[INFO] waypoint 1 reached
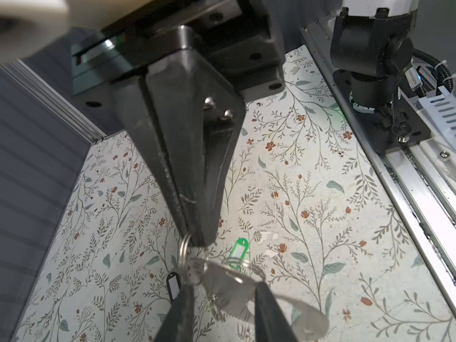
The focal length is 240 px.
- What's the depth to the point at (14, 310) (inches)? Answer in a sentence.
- The distance from the camera to the point at (14, 310) is 20.2 inches.
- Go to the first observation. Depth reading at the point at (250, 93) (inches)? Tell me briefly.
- The scene depth at the point at (250, 93) is 5.4 inches.
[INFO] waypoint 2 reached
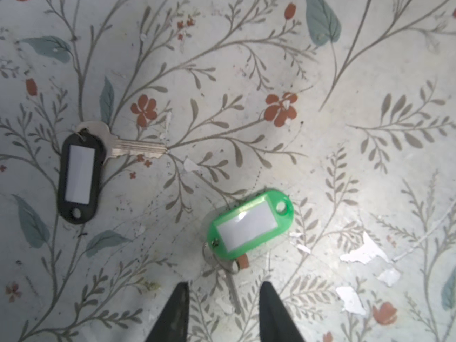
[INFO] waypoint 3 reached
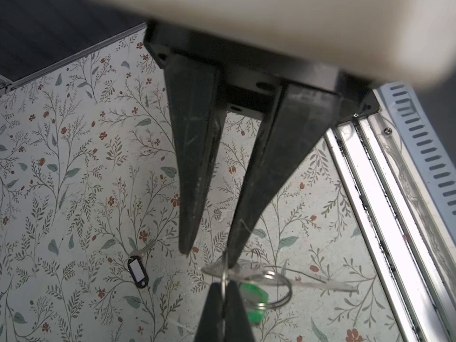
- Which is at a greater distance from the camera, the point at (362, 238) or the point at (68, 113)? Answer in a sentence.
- Between the point at (68, 113) and the point at (362, 238), the one that lies farther from the camera is the point at (68, 113).
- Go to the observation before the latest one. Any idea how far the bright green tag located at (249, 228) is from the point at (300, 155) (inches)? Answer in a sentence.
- The distance from the bright green tag located at (249, 228) to the point at (300, 155) is 1.8 inches.
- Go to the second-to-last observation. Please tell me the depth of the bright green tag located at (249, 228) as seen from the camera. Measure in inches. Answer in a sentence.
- The estimated depth of the bright green tag located at (249, 228) from the camera is 5.0 inches.
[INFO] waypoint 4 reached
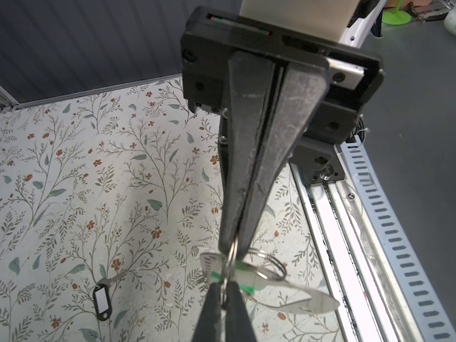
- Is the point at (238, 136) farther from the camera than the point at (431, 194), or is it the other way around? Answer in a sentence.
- Looking at the point at (238, 136) and the point at (431, 194), the one further back is the point at (431, 194).
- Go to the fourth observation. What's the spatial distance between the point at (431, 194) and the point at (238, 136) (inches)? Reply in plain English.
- Straight-line distance, the point at (431, 194) to the point at (238, 136): 16.9 inches.
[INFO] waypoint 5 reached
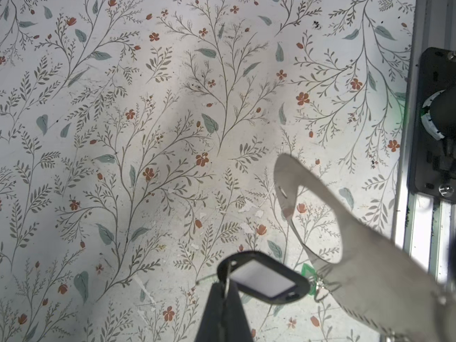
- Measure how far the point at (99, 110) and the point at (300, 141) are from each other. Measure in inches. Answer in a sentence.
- Measured in 3D, the distance from the point at (99, 110) to the point at (300, 141) is 11.7 inches.
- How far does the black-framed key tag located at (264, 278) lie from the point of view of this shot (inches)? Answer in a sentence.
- The black-framed key tag located at (264, 278) sits 3.7 inches from the camera.
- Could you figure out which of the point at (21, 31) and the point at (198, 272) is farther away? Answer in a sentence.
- Depth comparison of the point at (21, 31) and the point at (198, 272): the farther is the point at (21, 31).
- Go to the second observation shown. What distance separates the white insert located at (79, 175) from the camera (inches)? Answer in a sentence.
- The picture puts the white insert located at (79, 175) at a depth of 5.1 inches.
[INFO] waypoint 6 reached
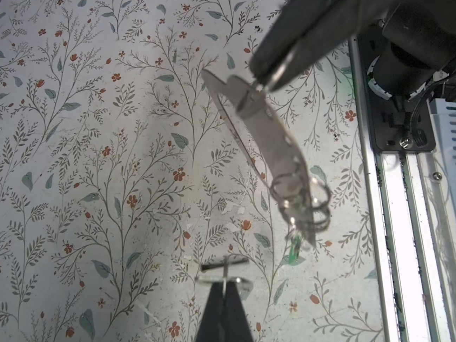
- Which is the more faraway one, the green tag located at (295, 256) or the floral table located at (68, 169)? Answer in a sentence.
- Of the pair the green tag located at (295, 256) and the floral table located at (68, 169), the one farther out is the floral table.
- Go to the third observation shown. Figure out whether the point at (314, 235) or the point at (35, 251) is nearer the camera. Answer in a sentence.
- Checking the point at (35, 251) against the point at (314, 235), the one with less depth is the point at (314, 235).
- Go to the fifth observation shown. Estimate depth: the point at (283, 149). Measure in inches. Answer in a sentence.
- From where the picture was taken, the point at (283, 149) is about 12.6 inches away.
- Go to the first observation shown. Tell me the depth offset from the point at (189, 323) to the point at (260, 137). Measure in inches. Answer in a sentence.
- The point at (260, 137) sits deeper in the scene than the point at (189, 323), by 15.3 inches.
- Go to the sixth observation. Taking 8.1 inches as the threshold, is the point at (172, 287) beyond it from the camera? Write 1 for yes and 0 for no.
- 1
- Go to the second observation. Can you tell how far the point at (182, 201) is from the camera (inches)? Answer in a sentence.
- As far as I can tell, the point at (182, 201) is 5.2 inches from the camera.
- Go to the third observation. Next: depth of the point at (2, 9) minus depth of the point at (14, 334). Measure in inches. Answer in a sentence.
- Depth-wise, the point at (2, 9) exceeds the point at (14, 334) by 2.7 inches.
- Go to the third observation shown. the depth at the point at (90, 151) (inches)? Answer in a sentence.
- Looking through the camera, the point at (90, 151) is about 18.1 inches away.
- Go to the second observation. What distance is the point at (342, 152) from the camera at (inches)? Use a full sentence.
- The distance from the camera to the point at (342, 152) comes out to 5.1 inches.
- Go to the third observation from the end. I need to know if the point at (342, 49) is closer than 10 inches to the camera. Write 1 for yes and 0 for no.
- 1
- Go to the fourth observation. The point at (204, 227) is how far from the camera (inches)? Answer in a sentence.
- The camera is separated from the point at (204, 227) by 15.7 inches.
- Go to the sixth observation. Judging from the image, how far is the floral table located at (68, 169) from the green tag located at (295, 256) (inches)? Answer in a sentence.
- The floral table located at (68, 169) and the green tag located at (295, 256) sit about 13.9 inches from each other.
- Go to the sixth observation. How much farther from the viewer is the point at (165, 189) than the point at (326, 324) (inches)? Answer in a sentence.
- Along the optical axis, the point at (165, 189) is offset behind the point at (326, 324) by 2.5 inches.
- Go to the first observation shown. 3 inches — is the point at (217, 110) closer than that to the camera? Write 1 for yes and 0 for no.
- 0
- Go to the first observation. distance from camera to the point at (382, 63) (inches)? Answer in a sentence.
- As far as I can tell, the point at (382, 63) is 11.7 inches from the camera.
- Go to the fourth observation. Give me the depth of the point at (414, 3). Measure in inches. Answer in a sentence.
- From where the picture was taken, the point at (414, 3) is about 24.2 inches away.
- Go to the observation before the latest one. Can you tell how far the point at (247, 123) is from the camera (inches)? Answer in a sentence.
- The z-distance from the camera to the point at (247, 123) is 13.0 inches.
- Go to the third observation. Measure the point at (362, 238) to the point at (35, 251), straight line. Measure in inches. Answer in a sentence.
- The distance separating the point at (362, 238) and the point at (35, 251) is roughly 21.6 inches.
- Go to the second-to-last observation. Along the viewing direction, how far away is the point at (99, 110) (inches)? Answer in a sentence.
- The point at (99, 110) has a depth from the camera of 13.6 inches.
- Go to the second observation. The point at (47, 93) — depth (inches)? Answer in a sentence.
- In camera coordinates, the point at (47, 93) has a depth of 5.2 inches.
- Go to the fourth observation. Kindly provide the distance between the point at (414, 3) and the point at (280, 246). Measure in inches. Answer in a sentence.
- The 3D distance between the point at (414, 3) and the point at (280, 246) comes to 27.8 inches.
